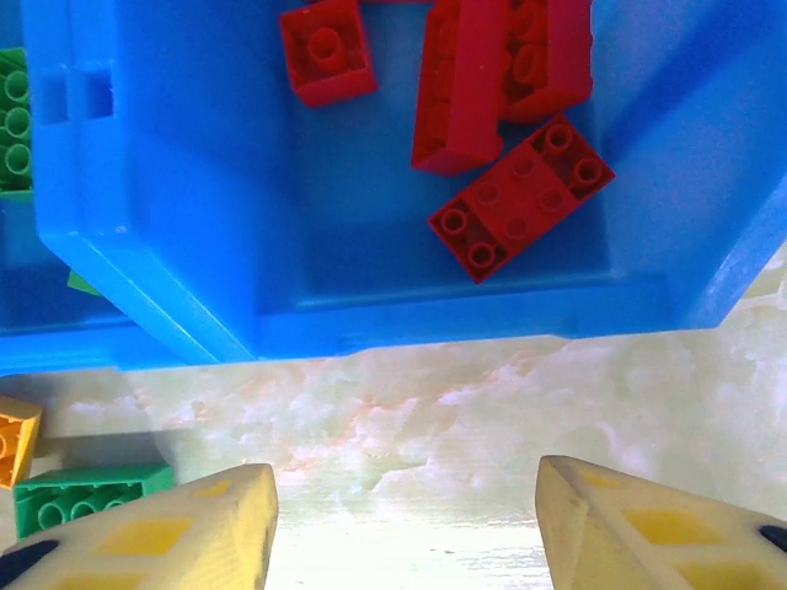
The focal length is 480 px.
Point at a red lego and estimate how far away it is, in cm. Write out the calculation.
Pixel: (553, 171)
Edge pixels: (453, 252), (588, 145)
Apparent size = sqrt((588 - 453)^2 + (252 - 145)^2) = 172 px
True size: about 6.3 cm
Depth = focal length * true size / apparent size = 480 * 6.3 / 172 = 17.6 cm
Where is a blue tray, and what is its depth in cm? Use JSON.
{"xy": [250, 221], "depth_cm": 15.9}
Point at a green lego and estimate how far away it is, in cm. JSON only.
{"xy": [51, 498], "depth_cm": 21.3}
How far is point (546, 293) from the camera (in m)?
0.144
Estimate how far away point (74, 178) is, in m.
0.105
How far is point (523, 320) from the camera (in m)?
0.145
